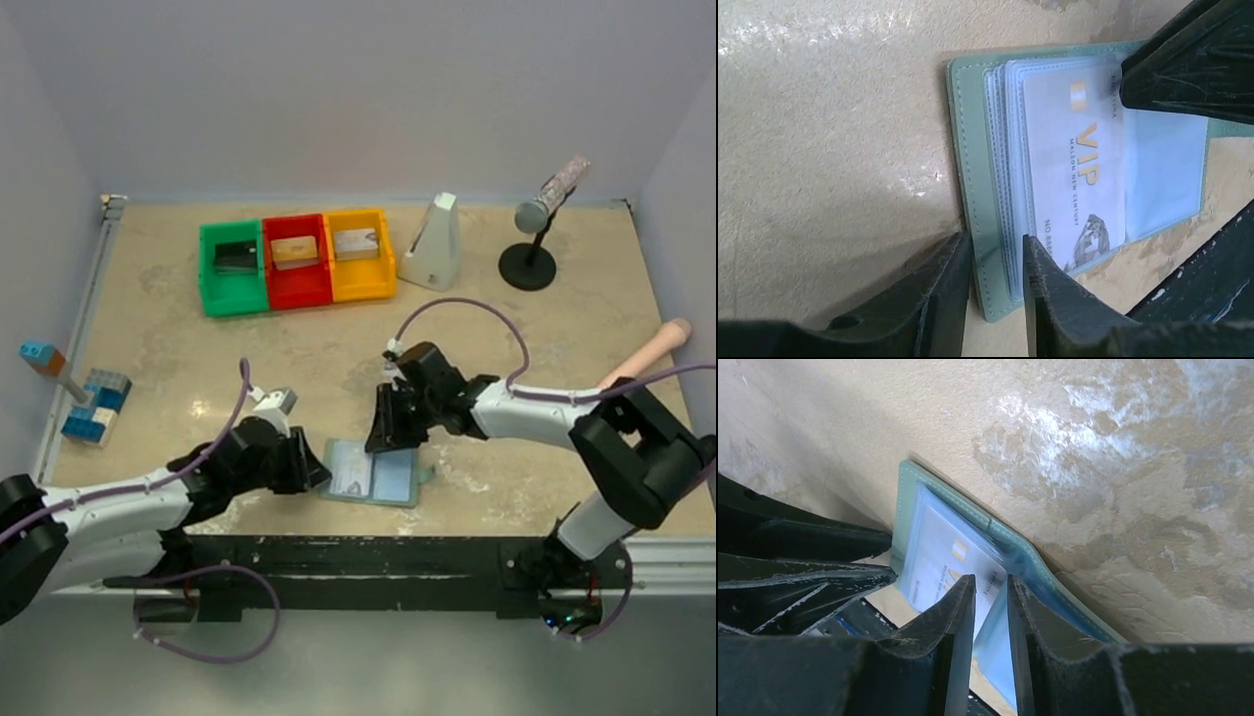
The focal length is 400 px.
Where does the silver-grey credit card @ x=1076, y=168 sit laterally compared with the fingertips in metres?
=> Right by 0.033 metres
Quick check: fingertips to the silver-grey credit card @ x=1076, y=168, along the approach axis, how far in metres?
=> 0.032 metres
